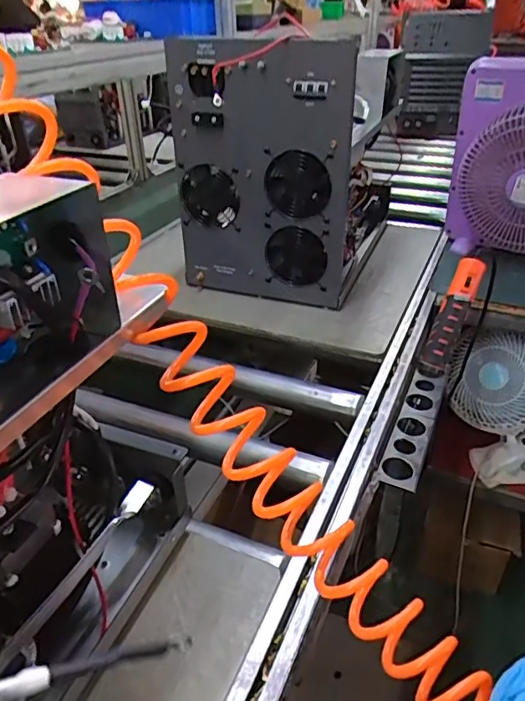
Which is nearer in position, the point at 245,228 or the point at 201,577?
the point at 201,577

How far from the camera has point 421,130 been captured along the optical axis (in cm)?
181.8

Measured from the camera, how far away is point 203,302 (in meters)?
0.994

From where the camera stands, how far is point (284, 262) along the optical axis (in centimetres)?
95.6

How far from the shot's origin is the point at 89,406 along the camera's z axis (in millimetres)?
796

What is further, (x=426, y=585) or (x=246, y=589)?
(x=426, y=585)

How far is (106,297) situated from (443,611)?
125.7cm

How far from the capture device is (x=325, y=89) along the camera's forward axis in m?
0.756

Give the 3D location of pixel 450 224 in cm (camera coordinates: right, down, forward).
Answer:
(38.0, -25.4, 110.0)

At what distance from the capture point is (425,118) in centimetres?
182.9

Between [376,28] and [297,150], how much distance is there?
4.753 ft

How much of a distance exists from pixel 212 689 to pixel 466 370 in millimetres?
768

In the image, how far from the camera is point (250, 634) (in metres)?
0.489

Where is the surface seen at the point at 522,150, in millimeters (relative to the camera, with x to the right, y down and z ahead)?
(444, -343, 931)

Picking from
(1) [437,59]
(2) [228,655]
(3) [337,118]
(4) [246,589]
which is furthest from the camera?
(1) [437,59]

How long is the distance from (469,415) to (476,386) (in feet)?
0.210

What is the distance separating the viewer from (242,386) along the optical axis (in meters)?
0.845

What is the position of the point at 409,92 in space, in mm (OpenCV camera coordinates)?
(478, -840, 1772)

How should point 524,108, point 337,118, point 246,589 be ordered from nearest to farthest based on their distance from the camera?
1. point 246,589
2. point 337,118
3. point 524,108

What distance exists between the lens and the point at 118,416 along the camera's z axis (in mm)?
772

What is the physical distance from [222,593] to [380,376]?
0.402m

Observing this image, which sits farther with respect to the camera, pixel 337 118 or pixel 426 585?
pixel 426 585

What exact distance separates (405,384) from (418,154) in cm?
118.6
